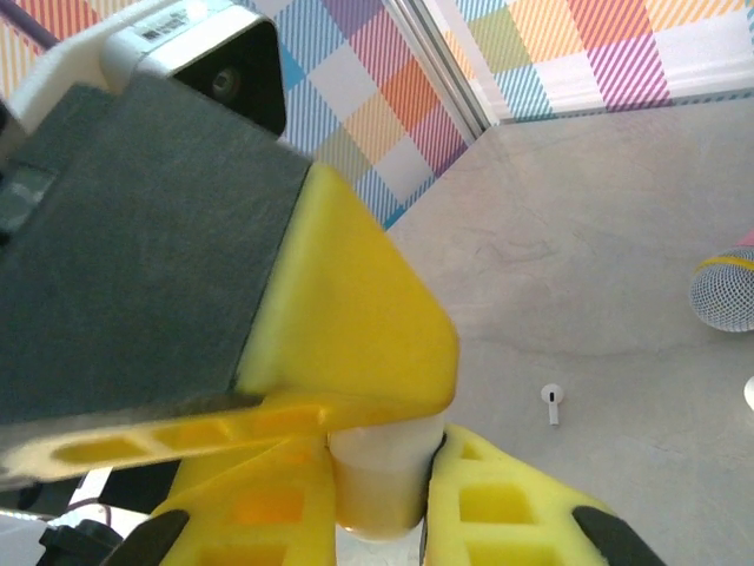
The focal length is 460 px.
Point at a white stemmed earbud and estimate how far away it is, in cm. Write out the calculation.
Pixel: (550, 402)
Edge pixels: (552, 383), (552, 425)
Apparent span = 425 - 383 = 42 px
Real span ≈ 3.1 cm
Distance = focal length × real span / apparent span = 460 × 3.1 / 42 = 34.0 cm
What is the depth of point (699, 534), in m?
0.25
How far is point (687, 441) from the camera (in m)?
0.28
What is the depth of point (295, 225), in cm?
6.0
